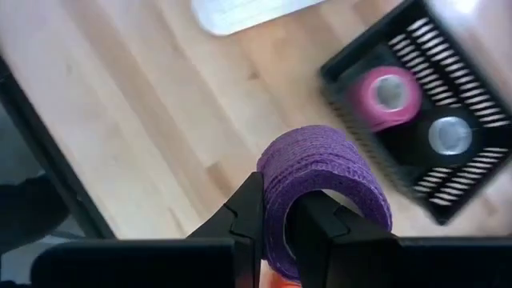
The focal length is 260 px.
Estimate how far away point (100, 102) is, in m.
0.23
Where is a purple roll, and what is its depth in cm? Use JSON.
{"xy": [310, 161], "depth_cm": 8.7}
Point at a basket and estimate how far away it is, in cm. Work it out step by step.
Pixel: (408, 41)
Endpoints: (361, 35), (482, 185)
Apparent size = sqrt((482 - 361)^2 + (185 - 35)^2) = 193 px
True size: about 16.3 cm
Depth = focal length * true size / apparent size = 260 * 16.3 / 193 = 22.0 cm
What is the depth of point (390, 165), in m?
0.22
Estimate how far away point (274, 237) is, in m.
0.09
